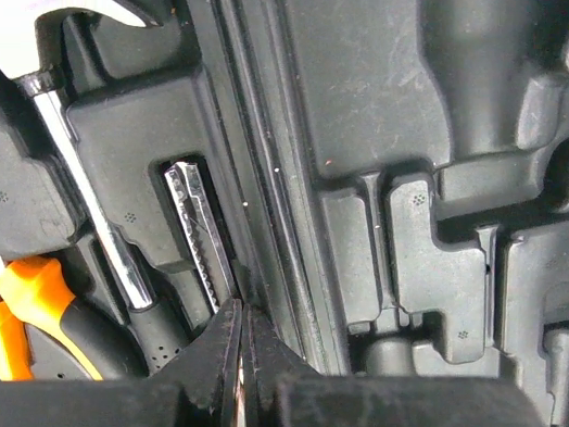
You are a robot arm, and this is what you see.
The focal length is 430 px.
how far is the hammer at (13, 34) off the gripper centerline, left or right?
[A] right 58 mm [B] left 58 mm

[B] left 58 mm

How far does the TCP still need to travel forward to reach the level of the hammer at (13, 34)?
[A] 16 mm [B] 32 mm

[B] 32 mm

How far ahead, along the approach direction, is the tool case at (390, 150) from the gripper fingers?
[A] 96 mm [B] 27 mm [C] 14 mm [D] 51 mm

[B] 27 mm

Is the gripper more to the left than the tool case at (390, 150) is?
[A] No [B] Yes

[B] Yes

